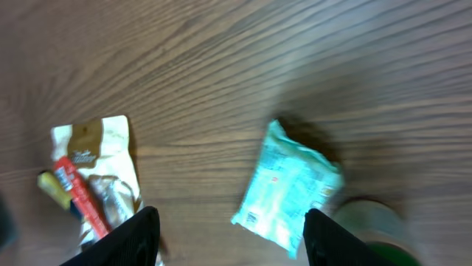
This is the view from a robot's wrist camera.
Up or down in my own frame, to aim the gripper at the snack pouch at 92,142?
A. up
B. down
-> B.
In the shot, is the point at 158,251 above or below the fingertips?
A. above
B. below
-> B.
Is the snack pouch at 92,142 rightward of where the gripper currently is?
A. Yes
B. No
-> B.
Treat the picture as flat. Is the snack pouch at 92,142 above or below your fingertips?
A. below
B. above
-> B.
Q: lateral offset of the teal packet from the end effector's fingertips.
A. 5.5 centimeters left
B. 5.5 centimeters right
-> B.
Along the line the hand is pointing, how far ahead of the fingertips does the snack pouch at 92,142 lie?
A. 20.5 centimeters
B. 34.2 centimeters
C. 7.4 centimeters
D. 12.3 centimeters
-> A.
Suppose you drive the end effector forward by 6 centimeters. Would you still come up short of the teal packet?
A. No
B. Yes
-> B.
